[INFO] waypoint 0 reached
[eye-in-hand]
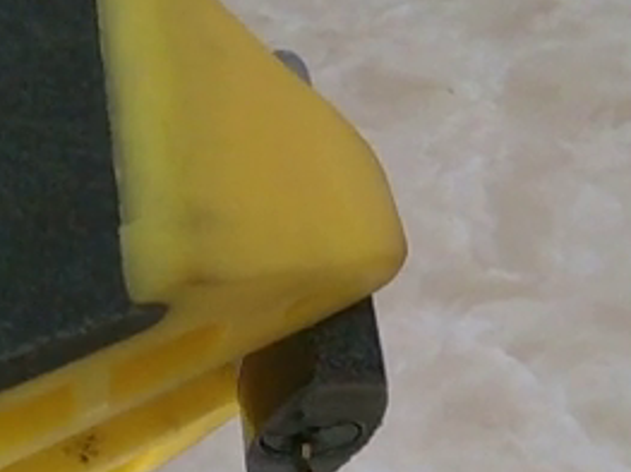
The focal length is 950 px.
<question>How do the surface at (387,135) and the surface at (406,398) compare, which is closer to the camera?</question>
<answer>Pretty sure it's the surface at (406,398).</answer>
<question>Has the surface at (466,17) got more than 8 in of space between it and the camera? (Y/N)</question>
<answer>Y</answer>
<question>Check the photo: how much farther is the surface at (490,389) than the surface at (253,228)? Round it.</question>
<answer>It's 10 in farther away.</answer>
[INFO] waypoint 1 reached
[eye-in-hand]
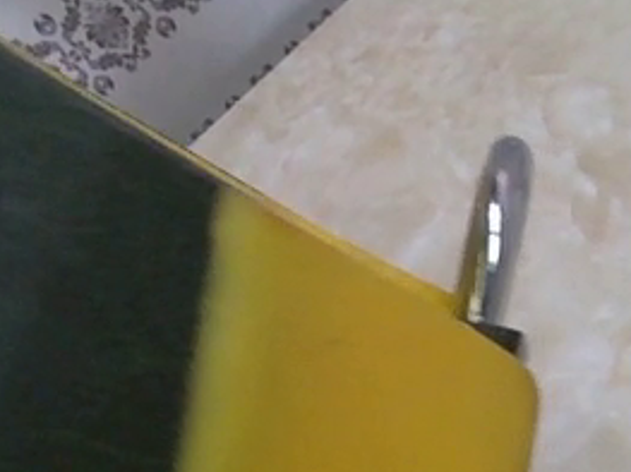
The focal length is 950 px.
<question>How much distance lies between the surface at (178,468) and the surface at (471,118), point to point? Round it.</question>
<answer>approx 16 in</answer>
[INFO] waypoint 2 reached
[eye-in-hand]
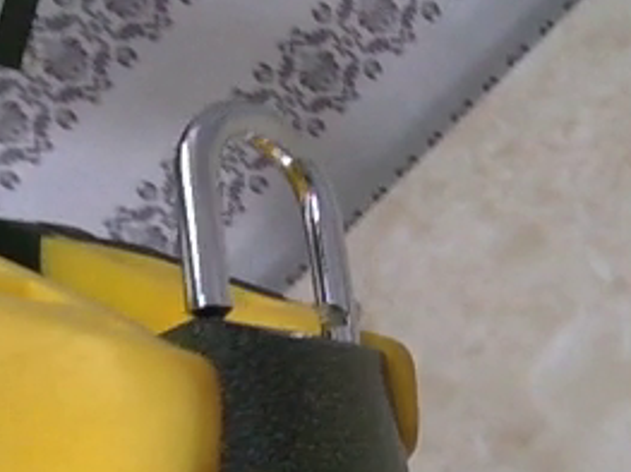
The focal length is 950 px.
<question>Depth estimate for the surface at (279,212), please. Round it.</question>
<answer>About 28 in.</answer>
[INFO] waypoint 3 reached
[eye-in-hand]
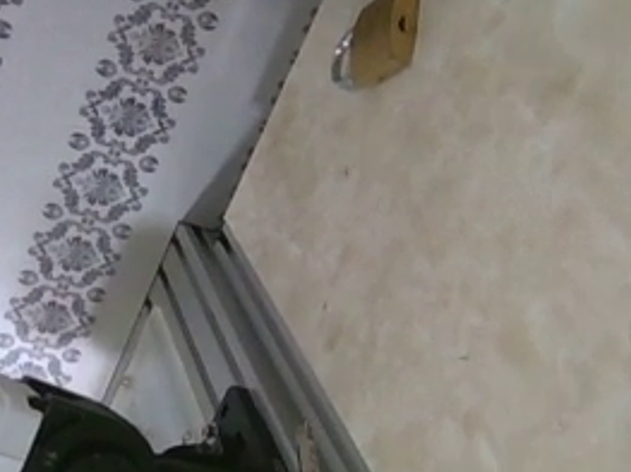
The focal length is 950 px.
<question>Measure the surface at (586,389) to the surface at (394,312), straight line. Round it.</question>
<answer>~5 in</answer>
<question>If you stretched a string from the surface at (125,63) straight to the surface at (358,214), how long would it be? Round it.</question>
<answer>Best guess: 11 in.</answer>
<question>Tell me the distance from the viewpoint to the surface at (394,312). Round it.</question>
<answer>18 in or so.</answer>
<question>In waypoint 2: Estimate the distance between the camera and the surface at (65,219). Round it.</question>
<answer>The depth is 27 in.</answer>
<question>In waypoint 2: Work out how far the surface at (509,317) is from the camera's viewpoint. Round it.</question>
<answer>I'd estimate 18 in.</answer>
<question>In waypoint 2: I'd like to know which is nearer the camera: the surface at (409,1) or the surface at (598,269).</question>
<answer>The closer one is the surface at (598,269).</answer>
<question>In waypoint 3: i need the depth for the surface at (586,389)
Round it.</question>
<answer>I'd estimate 13 in.</answer>
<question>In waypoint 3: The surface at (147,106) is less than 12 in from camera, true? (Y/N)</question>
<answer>N</answer>
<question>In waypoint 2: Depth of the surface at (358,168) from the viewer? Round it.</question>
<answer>It's roughly 29 in from the lens.</answer>
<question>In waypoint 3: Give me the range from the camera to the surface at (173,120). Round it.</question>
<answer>About 29 in.</answer>
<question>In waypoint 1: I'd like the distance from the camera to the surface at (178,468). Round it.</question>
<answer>Maybe 3 in.</answer>
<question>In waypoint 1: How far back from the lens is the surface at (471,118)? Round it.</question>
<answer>About 18 in.</answer>
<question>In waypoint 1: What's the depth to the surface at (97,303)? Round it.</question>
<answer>About 3 in.</answer>
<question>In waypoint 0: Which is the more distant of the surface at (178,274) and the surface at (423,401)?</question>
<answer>The surface at (423,401) is the farther one.</answer>
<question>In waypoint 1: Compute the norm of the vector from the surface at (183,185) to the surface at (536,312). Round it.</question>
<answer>Around 12 in, point to point.</answer>
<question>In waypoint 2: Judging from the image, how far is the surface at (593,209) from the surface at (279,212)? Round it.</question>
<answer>Close to 12 in.</answer>
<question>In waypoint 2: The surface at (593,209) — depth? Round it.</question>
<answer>About 19 in from the camera.</answer>
